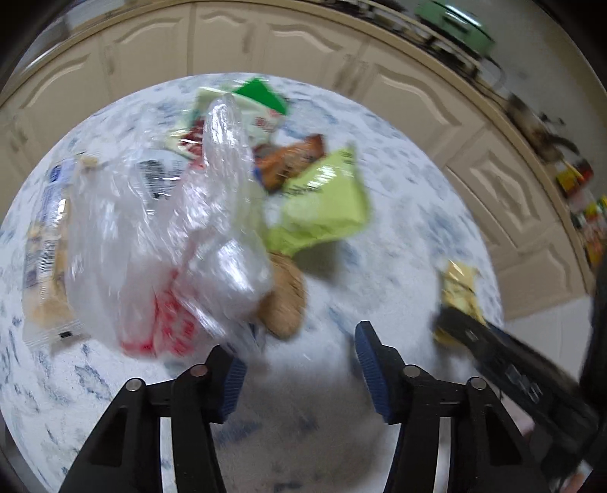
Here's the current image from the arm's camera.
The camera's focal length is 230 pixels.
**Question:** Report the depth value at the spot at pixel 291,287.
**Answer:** 5.5 inches

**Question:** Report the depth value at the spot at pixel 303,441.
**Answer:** 5.1 inches

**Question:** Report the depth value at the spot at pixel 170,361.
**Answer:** 4.5 inches

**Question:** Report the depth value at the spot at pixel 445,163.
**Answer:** 23.0 inches

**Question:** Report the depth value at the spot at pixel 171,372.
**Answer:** 4.4 inches

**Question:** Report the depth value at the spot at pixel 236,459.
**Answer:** 4.3 inches

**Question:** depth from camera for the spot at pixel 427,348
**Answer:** 6.9 inches

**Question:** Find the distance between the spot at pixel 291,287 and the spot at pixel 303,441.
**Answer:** 4.3 inches

